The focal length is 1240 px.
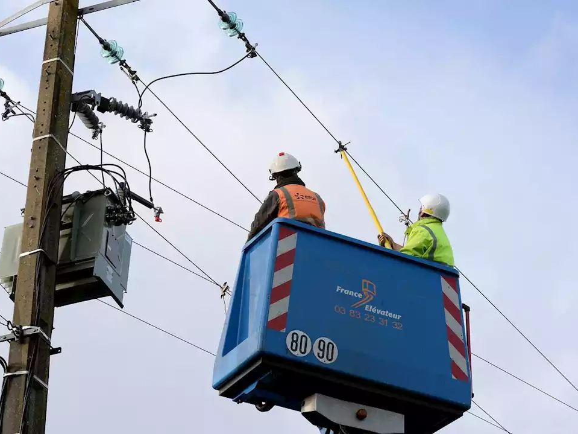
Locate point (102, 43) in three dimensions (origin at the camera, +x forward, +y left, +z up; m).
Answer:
(12.44, 1.87, 1.73)

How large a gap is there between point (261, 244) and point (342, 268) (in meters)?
0.65

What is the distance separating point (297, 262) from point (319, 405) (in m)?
1.08

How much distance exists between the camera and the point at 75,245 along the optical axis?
10.8 m

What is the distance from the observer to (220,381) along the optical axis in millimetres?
9642

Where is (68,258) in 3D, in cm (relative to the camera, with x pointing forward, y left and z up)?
(1074, 191, -36)

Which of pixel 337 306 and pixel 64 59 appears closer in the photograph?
pixel 337 306

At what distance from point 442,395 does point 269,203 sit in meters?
2.07

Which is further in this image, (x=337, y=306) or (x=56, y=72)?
(x=56, y=72)

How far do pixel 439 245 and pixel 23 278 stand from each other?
3.46m

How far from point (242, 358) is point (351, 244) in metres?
1.26

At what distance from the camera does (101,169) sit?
11134 mm

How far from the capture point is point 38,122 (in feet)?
35.8

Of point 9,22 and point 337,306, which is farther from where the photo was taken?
point 9,22

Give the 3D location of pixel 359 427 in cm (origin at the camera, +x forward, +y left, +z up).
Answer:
(948, -54, -160)

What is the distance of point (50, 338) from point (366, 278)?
8.58 feet

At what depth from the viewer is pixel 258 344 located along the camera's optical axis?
29.2ft

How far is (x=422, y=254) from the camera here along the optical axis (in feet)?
34.2

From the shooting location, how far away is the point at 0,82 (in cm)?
1234

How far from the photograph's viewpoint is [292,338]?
354 inches

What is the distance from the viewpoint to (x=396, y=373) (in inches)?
367
